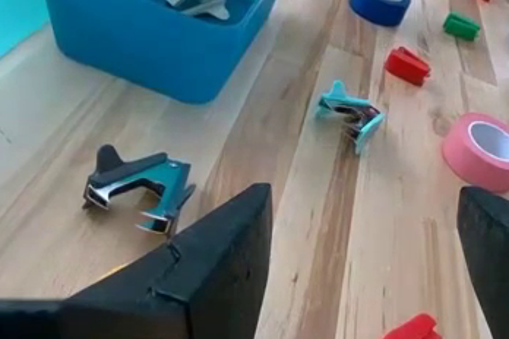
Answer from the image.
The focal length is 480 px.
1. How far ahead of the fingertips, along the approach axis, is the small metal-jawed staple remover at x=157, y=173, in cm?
12.6
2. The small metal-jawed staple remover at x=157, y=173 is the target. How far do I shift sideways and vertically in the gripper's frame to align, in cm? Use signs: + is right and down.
-9.7, 4.8
